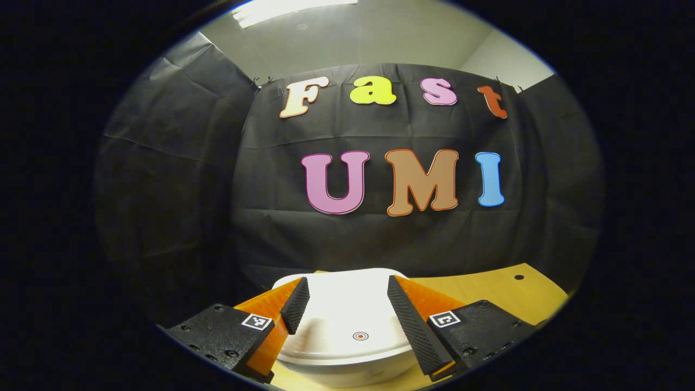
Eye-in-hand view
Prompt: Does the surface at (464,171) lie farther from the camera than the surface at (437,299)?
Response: yes

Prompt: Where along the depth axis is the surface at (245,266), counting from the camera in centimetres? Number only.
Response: 75.4

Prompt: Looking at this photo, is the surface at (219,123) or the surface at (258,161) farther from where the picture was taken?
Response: surface at (258,161)

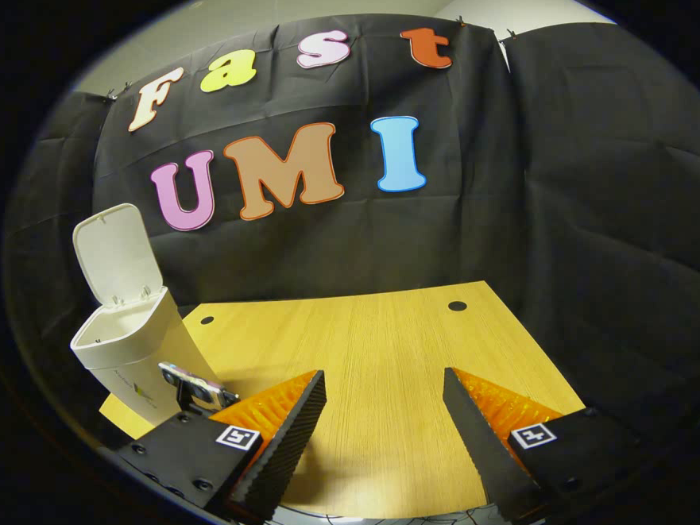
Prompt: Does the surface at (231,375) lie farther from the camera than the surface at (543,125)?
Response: no

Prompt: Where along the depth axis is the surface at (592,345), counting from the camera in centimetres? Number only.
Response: 56.9

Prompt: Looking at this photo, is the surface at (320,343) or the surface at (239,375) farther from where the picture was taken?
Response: surface at (320,343)

